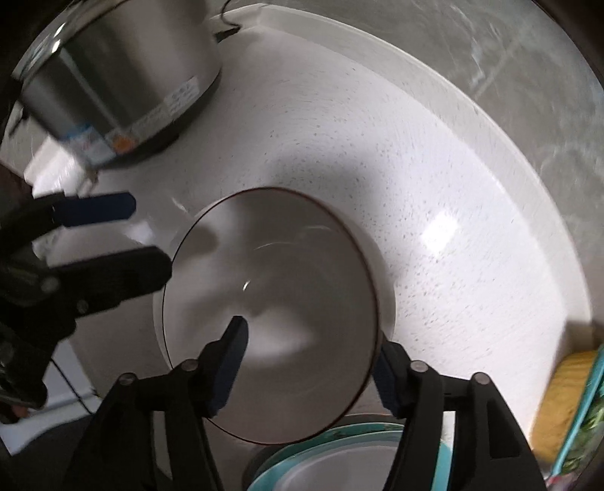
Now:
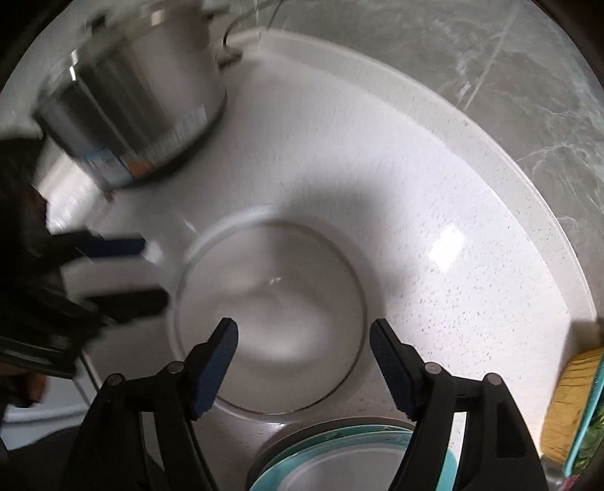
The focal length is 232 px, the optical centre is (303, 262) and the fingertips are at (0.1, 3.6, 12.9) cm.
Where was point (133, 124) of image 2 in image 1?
[120, 97]
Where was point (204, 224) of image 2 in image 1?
[194, 203]
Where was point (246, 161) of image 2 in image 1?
[241, 137]
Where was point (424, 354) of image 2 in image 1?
[426, 349]
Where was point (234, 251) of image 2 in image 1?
[227, 232]
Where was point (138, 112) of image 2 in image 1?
[126, 85]
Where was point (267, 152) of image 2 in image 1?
[263, 129]
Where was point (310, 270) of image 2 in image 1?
[309, 255]
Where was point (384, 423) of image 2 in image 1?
[384, 421]
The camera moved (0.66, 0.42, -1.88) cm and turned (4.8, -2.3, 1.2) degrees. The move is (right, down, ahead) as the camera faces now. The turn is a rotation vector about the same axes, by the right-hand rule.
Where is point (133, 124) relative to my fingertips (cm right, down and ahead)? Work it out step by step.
In image 1: (120, 97)
Lens distortion: too large to triangulate
Depth: about 16.5 cm
Right of the camera: about -18.3 cm
Down from the camera: about -14.9 cm
From the fingertips = (right, down, depth) - fingertips = (-18.3, -14.9, 16.5) - (0.1, 3.6, 12.9) = (-18.4, -18.5, 3.6) cm
Would closing now pinch that exact spot? no
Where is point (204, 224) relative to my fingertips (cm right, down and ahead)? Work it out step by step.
In image 1: (194, 203)
Lens distortion: too large to triangulate
Depth: about 24.4 cm
Right of the camera: about -11.2 cm
Down from the camera: about -4.2 cm
From the fingertips = (right, down, depth) - fingertips = (-11.2, -4.2, 24.4) - (0.1, 3.6, 12.9) = (-11.3, -7.8, 11.5) cm
Would closing now pinch that exact spot? no
